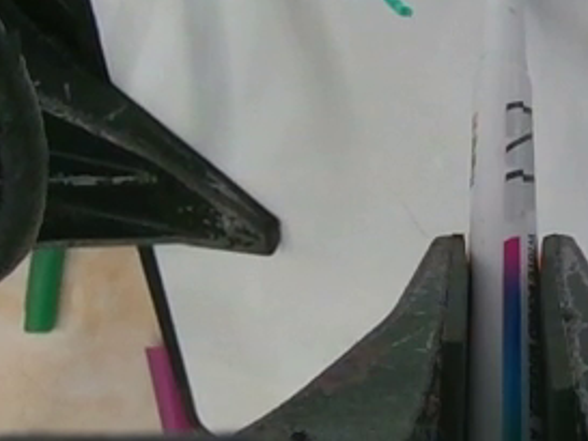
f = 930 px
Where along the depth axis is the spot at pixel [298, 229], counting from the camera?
26.7 centimetres

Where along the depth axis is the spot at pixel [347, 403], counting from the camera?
8.2 centimetres

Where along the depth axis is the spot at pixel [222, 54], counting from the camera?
23.2 centimetres

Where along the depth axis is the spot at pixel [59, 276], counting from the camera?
43.1 centimetres

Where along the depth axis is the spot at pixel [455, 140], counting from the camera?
21.7 centimetres

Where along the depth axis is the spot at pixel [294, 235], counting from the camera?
26.9 centimetres

